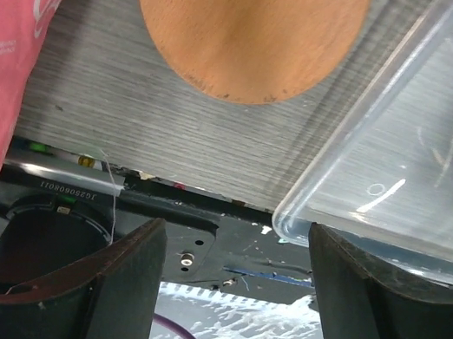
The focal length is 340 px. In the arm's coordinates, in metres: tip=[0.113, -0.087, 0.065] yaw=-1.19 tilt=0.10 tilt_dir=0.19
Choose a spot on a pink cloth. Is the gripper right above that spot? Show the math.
Pink cloth: pixel (9, 12)
Spot straight below the gripper: (236, 145)
Error right in the picture ≈ -0.064 m
Error up in the picture ≈ 0.085 m
Picture right, in the arm's axes = (cos(yaw), sin(yaw)) = (cos(-1.19), sin(-1.19)) = (0.372, -0.928)
Picture up, in the arm's axes = (-sin(yaw), cos(yaw)) = (0.928, 0.372)
Move = error right × picture right + error up × picture up = -0.064 × (0.372, -0.928) + 0.085 × (0.928, 0.372) = (0.055, 0.091) m
Target = tip + move = (0.113, -0.087) + (0.055, 0.091) = (0.168, 0.004) m
Length of the move = √(0.055² + 0.091²) = 0.106 m
Lined up (within 0.02 m)? 0.106 ≥ 0.02, so no
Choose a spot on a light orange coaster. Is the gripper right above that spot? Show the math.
Light orange coaster: pixel (252, 41)
Spot straight below the gripper: (236, 145)
Error right in the picture ≈ 0.007 m
Error up in the picture ≈ 0.062 m
Picture right, in the arm's axes = (cos(yaw), sin(yaw)) = (cos(-1.19), sin(-1.19)) = (0.372, -0.928)
Picture up, in the arm's axes = (-sin(yaw), cos(yaw)) = (0.928, 0.372)
Move = error right × picture right + error up × picture up = 0.007 × (0.372, -0.928) + 0.062 × (0.928, 0.372) = (0.060, 0.017) m
Target = tip + move = (0.113, -0.087) + (0.060, 0.017) = (0.173, -0.070) m
Length of the move = √(0.060² + 0.017²) = 0.062 m
Lined up (within 0.02 m)? 0.062 ≥ 0.02, so no
